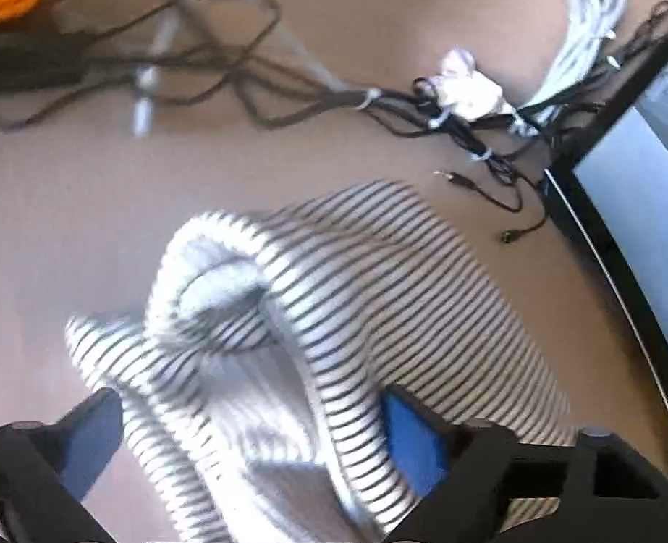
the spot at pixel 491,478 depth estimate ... 8.1 cm
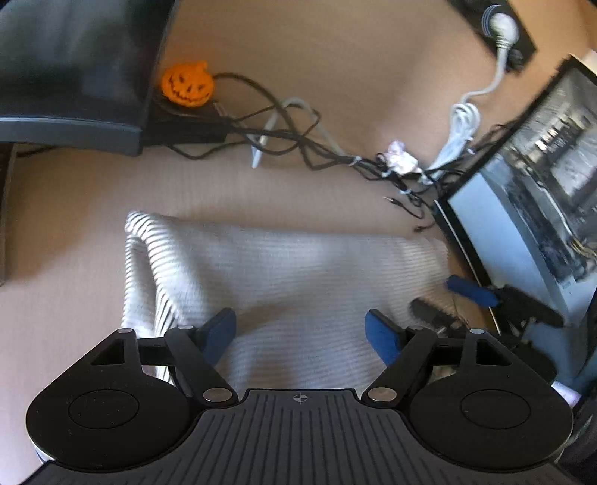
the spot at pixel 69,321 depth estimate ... 13.2 cm
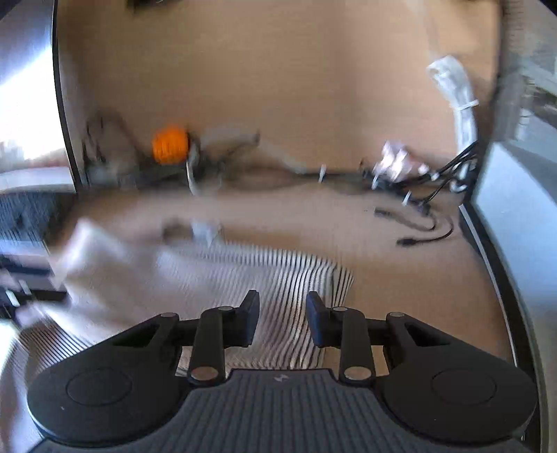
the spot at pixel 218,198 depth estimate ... 35.1 cm
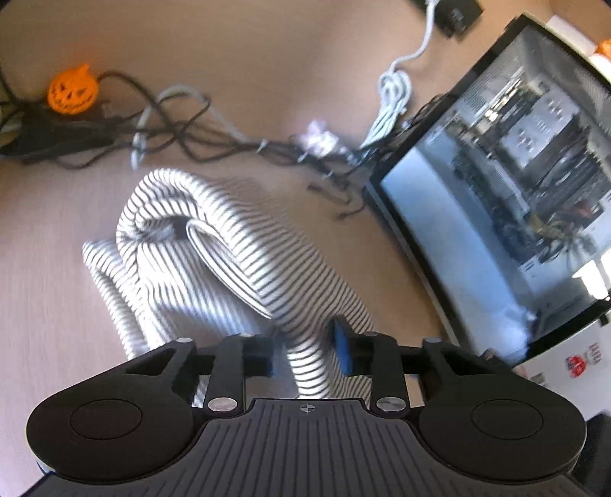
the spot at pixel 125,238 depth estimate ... 14.0 cm
